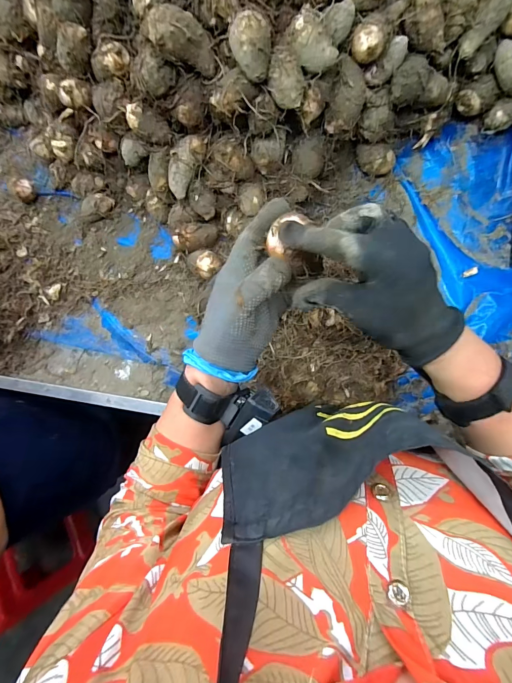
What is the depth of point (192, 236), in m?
0.49
